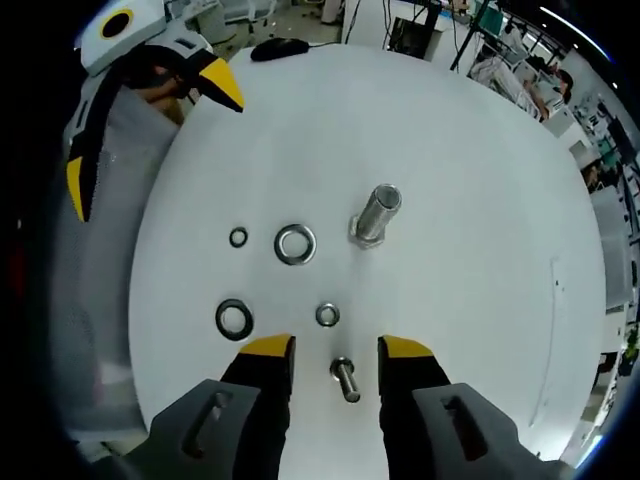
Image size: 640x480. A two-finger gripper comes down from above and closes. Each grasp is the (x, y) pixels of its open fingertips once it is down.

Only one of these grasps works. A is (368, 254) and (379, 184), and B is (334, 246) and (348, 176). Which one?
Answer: A

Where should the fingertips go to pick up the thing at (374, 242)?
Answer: [[334, 194], [415, 237]]

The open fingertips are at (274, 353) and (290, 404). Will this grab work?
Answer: No

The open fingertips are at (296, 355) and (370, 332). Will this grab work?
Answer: No

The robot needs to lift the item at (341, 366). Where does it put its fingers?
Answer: [[335, 392], [358, 368]]

